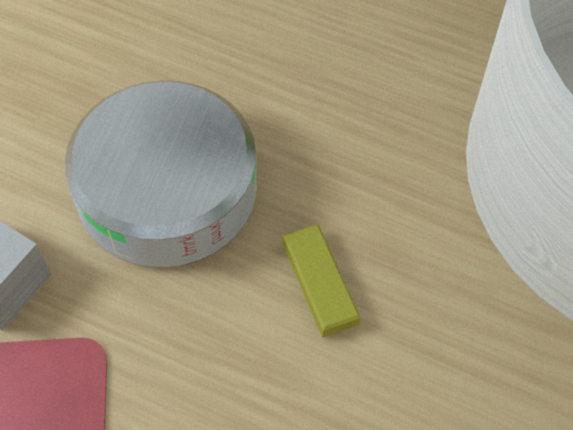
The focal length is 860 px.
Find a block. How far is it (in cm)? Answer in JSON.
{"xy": [321, 281], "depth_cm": 37.9}
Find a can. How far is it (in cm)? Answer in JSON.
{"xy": [162, 173], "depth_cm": 37.6}
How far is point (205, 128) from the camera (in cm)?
38.9
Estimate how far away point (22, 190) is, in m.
0.411
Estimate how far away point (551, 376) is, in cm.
37.0
